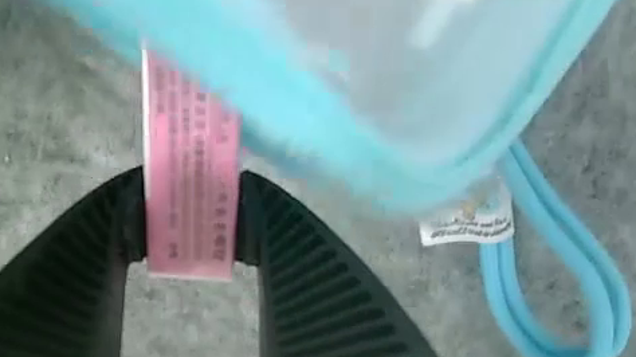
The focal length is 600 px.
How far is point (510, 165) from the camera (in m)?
0.193
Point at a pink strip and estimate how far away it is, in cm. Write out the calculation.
Location: (191, 160)
Edge pixels: (144, 165), (241, 163)
Apparent size = √((241 − 144)² + (165 − 163)²) = 97 px
True size ≈ 1.9 cm
Distance from the camera = focal length × true size / apparent size = 600 × 1.9 / 97 = 11.8 cm
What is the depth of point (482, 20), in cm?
17.7
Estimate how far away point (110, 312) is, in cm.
9.5
